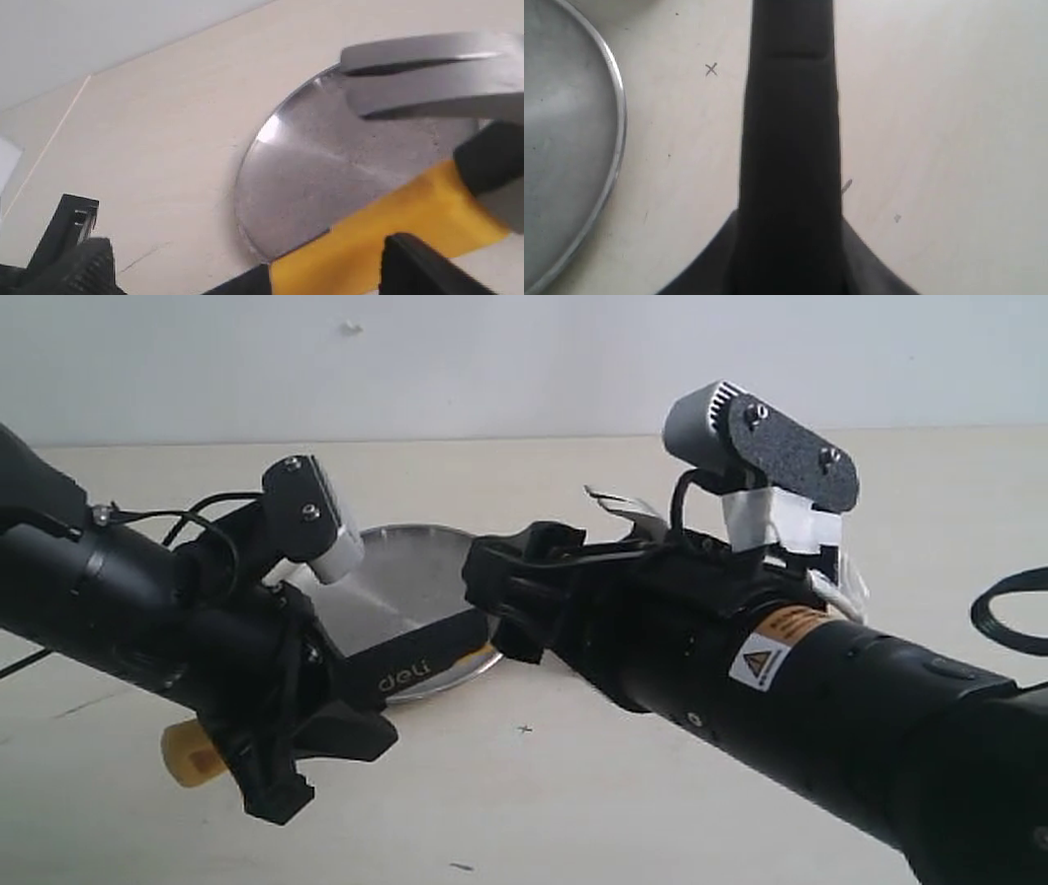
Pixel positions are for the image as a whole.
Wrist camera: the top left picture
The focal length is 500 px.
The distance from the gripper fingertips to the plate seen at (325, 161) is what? 10.9 in
